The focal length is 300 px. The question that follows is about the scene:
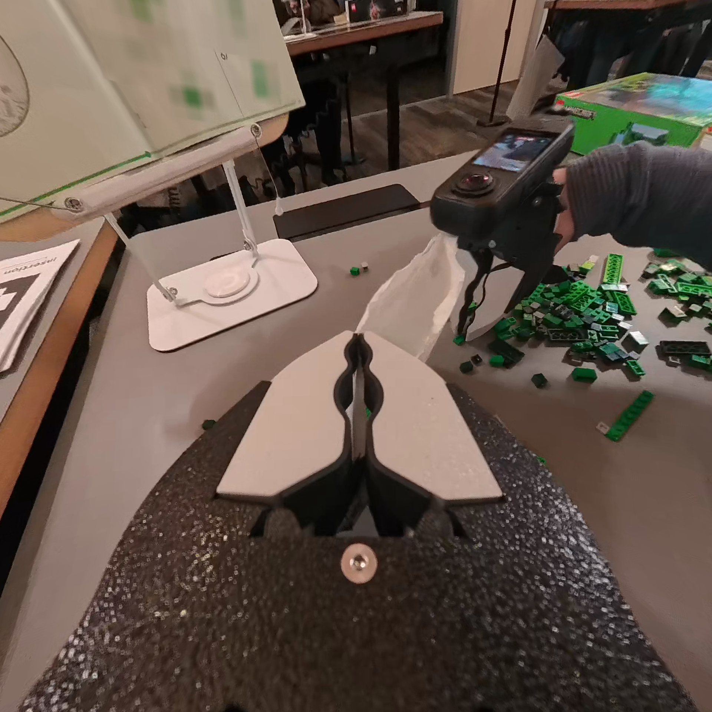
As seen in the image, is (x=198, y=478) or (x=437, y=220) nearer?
(x=198, y=478)

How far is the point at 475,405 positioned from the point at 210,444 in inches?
2.86

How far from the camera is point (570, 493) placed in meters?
0.23

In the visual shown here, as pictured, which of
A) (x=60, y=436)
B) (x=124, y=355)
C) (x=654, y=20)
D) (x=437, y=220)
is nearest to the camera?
(x=437, y=220)

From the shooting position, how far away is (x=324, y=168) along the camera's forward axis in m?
2.09

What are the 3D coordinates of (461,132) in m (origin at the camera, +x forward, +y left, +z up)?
(2.714, -0.955, 2.033)

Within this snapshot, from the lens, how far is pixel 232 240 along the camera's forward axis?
0.52 meters

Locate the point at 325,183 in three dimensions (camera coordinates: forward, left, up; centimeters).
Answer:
(220.1, 22.3, 127.4)

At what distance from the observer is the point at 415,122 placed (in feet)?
9.86

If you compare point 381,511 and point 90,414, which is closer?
point 381,511

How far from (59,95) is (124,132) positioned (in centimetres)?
4.1

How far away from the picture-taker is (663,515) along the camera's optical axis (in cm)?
21.0

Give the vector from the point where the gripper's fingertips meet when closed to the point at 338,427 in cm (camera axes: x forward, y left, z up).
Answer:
(-6.4, 0.5, -2.8)

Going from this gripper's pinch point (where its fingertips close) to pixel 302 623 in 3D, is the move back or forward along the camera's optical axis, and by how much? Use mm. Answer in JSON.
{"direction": "back", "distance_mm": 101}

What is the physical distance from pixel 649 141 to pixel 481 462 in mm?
695

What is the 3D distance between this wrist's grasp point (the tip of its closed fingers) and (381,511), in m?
0.15

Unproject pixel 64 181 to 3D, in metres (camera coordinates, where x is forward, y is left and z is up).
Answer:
(0.246, 0.240, 0.144)

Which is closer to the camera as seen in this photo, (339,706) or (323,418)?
(339,706)

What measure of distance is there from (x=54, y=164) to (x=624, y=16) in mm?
2929

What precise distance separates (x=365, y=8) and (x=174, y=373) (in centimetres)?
198.8

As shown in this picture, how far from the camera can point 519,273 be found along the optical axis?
0.25 meters

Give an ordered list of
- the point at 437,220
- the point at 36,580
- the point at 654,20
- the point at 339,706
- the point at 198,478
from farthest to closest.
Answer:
the point at 654,20 > the point at 36,580 > the point at 437,220 > the point at 198,478 > the point at 339,706

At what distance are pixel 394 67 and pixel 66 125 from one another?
6.631 feet

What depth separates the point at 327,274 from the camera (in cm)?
42.7

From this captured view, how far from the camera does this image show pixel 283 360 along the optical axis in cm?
33.7

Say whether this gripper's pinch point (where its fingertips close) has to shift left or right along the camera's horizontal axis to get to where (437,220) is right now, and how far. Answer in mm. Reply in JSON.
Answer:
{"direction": "right", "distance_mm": 52}

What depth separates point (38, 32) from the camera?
217 millimetres
